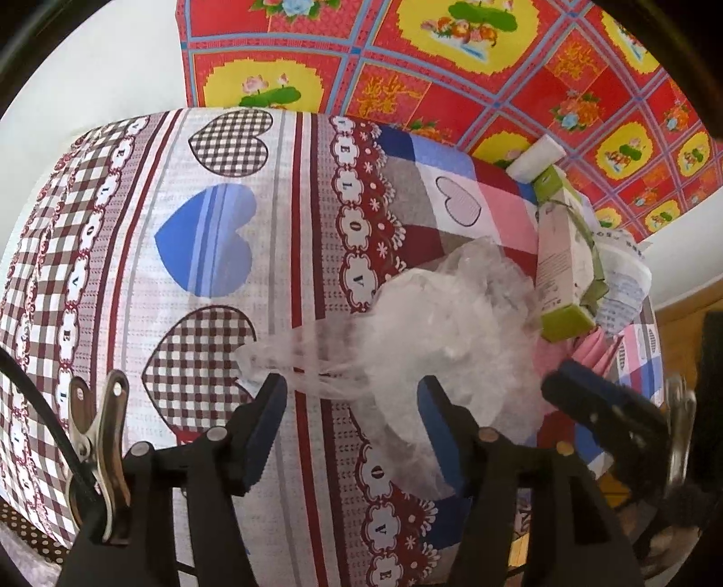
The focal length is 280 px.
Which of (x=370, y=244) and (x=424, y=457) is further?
(x=370, y=244)

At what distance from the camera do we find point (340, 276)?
17.1cm

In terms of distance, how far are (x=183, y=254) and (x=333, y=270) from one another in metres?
0.096

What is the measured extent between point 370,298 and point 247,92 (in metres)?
0.218

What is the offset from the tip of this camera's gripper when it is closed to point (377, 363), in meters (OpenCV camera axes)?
(0.015, -0.005, 0.021)

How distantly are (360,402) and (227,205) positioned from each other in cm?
15.1

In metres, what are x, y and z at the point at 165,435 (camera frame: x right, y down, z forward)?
(-0.101, 0.069, 0.116)

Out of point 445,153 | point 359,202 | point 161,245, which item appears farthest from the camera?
point 445,153

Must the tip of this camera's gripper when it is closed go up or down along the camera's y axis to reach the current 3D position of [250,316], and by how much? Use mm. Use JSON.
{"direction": "up", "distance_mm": 31}

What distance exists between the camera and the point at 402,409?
5.73 inches

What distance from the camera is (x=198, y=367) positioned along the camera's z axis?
0.133m

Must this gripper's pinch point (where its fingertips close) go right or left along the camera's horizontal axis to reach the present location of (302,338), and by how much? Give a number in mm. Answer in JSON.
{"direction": "left", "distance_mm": 27}

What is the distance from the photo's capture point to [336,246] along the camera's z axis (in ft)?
0.579

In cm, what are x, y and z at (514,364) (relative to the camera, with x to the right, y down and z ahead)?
(11.2, 3.8, 16.2)

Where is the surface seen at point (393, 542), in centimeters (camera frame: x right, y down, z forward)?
(2.6, 14.5, 12.5)

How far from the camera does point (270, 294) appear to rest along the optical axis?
156 millimetres

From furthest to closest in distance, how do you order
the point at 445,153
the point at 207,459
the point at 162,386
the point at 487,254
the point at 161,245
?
1. the point at 445,153
2. the point at 487,254
3. the point at 161,245
4. the point at 162,386
5. the point at 207,459

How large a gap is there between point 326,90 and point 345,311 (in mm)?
203

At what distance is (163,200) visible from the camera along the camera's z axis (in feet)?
0.502

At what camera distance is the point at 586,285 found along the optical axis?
17.1cm

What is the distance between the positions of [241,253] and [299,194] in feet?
0.196

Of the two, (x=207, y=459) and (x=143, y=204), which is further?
(x=143, y=204)

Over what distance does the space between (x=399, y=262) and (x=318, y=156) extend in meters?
0.107

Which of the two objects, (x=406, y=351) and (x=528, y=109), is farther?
(x=528, y=109)

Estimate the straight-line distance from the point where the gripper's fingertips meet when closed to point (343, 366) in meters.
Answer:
0.023

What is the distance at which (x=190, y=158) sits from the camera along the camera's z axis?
16.6 cm

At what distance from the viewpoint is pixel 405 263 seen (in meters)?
0.187
